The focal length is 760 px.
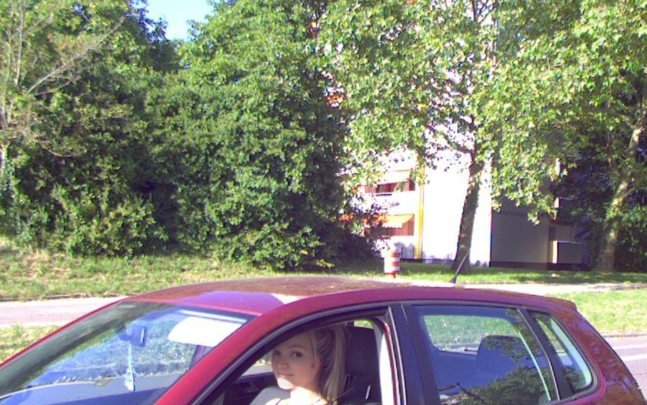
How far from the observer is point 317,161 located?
23.8 m

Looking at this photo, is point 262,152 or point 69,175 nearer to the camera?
point 69,175

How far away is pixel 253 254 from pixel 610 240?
68.3ft

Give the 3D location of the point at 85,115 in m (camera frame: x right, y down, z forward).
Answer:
(-6.31, -2.19, 20.51)

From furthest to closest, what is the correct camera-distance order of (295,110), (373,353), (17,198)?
(295,110)
(17,198)
(373,353)

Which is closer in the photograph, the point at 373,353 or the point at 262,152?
the point at 373,353

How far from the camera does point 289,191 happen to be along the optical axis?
23132 mm

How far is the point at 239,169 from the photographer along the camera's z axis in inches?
894

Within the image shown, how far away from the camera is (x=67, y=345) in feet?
9.56

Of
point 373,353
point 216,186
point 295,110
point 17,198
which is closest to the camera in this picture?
point 373,353

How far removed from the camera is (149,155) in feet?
72.2

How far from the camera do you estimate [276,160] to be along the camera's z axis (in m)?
23.0

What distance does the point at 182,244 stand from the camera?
21497 mm

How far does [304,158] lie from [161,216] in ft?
14.9

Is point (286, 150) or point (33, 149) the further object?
point (286, 150)

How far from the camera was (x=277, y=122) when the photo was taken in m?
22.7

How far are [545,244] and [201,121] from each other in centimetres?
3222

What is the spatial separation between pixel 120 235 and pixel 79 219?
1092mm

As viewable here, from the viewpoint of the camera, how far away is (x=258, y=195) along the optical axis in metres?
22.6

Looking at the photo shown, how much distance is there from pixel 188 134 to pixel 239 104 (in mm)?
2018

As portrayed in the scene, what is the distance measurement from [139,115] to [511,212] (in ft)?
96.8

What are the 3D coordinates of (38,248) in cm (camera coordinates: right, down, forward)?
(-714, 111, 1912)

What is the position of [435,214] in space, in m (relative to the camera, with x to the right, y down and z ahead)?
(6.94, 0.75, 47.91)
